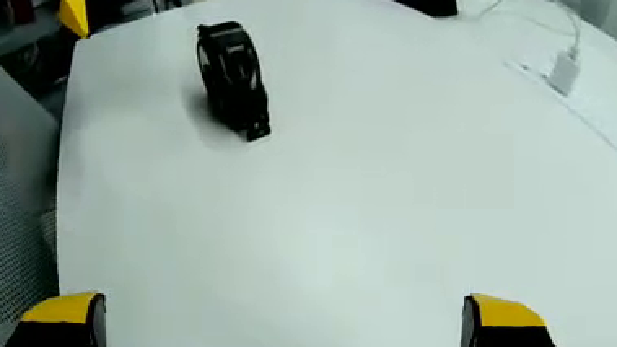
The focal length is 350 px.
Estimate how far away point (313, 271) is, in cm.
20.5
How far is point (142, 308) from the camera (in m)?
0.184
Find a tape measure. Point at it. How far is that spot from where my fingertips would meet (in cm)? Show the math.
Where the fingertips would meet: at (295, 284), depth ≈ 12.5 cm
Tape measure: at (233, 79), depth ≈ 29.9 cm
Forward = object depth − fingertip depth = 29.9 − 12.5 = 17.4 cm
Right of the fingertips ≈ -4.9 cm
Down from the fingertips ≈ -10.4 cm
Total distance = √(forward² + right² + down²) = √(17.4² + (-4.9)² + (-10.4)²) = 20.9 cm
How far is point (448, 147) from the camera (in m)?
0.283
